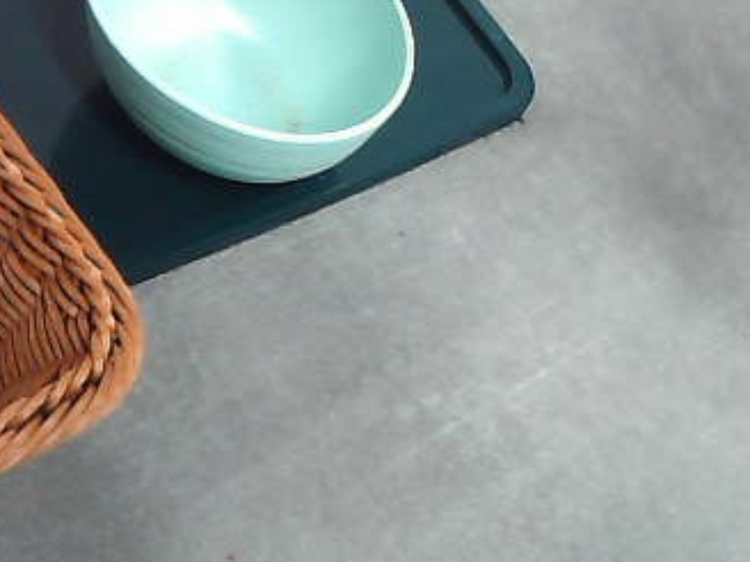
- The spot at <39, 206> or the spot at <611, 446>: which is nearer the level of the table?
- The spot at <611, 446>.
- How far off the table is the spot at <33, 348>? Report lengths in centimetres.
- 3.6 cm.
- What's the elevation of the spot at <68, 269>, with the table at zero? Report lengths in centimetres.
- 5.9 cm.
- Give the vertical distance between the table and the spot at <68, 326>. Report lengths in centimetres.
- 5.0 cm.
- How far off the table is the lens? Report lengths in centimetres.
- 32.8 cm.
